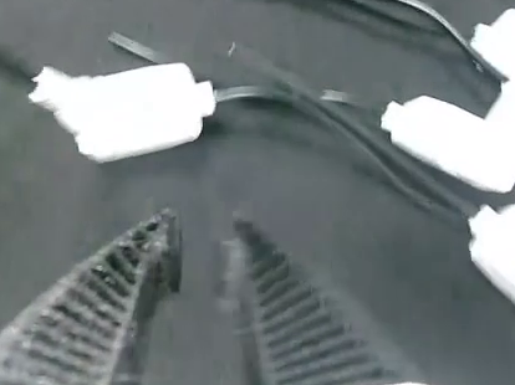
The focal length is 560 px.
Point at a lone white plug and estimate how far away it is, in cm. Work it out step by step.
Location: (127, 109)
Opposite edges: (54, 115), (215, 110)
Apparent size = √((215 - 54)² + (115 - 110)²) = 161 px
Physical size ≈ 7.1 cm
Distance = focal length · physical size / apparent size = 560 · 7.1 / 161 = 24.7 cm
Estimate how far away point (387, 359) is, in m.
0.09
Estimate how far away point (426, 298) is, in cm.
23.8
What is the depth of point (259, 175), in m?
0.25
